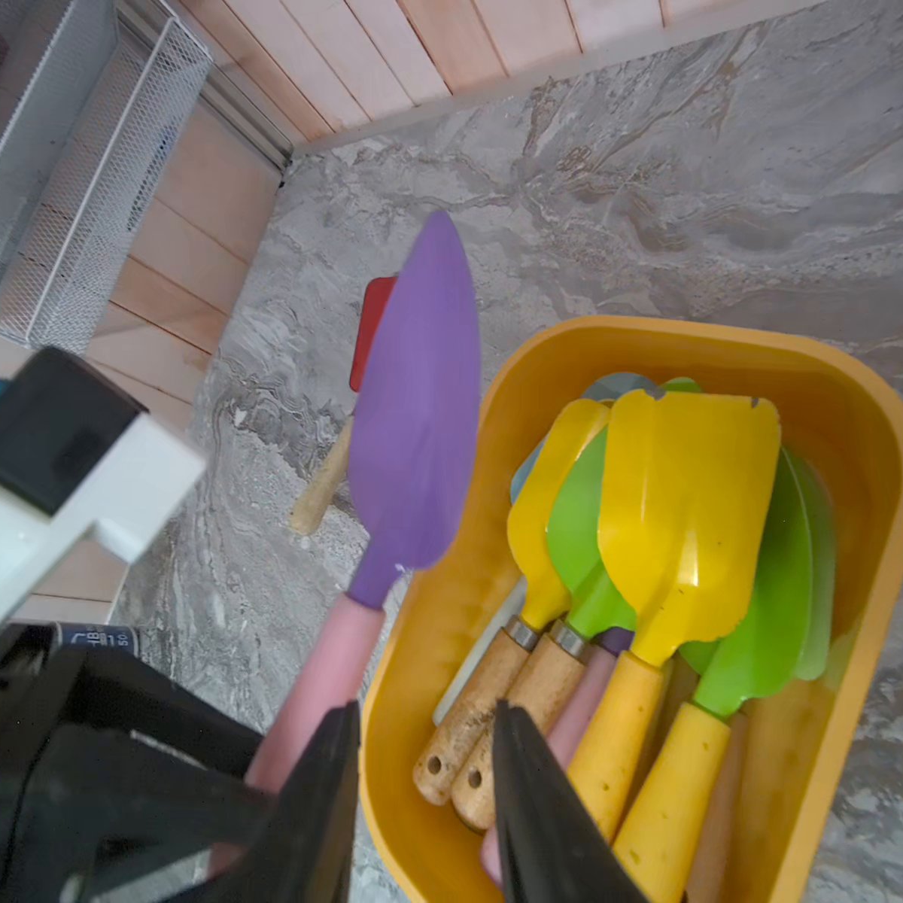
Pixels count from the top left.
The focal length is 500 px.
the yellow-orange plastic storage box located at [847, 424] vs the red shovel located at [305, 515] nearest fingers = The yellow-orange plastic storage box
